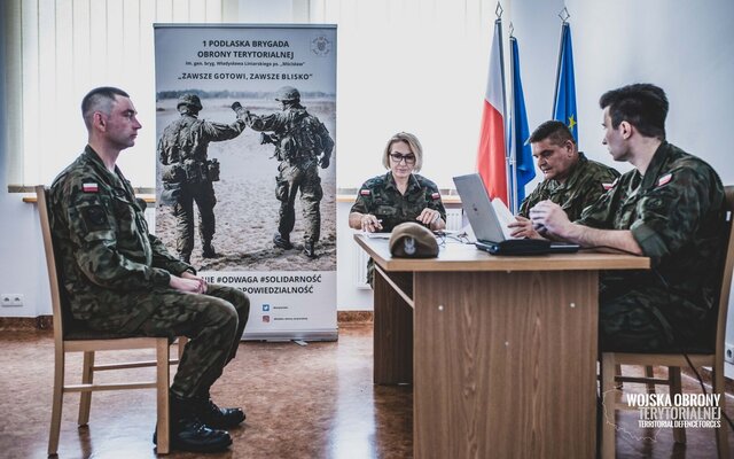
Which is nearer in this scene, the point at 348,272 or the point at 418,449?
the point at 418,449

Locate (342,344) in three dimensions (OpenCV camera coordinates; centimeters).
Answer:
(-15, 72, 392)

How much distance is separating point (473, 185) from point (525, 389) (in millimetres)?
603

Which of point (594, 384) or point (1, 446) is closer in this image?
point (594, 384)

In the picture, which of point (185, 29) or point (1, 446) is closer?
point (1, 446)

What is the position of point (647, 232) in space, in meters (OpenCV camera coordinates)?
(0.79, 0.01, 1.77)

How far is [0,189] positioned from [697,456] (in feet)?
14.5

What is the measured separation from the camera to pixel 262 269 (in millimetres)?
3865

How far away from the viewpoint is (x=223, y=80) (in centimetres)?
384

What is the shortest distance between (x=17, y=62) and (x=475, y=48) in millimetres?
3204

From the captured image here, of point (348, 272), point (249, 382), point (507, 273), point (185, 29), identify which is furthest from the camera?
point (348, 272)

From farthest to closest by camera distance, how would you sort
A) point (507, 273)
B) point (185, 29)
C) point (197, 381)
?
point (185, 29) > point (197, 381) > point (507, 273)

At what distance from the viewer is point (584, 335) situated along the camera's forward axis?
1775mm

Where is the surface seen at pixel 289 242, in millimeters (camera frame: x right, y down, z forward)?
(-478, 81, 3879)

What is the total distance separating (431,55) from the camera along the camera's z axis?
448cm

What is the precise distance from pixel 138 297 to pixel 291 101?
205 centimetres

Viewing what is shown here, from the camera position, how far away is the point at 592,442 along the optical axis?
1786 mm

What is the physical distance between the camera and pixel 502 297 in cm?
176

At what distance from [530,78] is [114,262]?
348cm

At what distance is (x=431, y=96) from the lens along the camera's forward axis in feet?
14.7

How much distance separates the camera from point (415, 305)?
1.74m

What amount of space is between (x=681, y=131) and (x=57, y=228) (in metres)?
2.86

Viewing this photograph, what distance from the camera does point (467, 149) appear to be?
4.51m
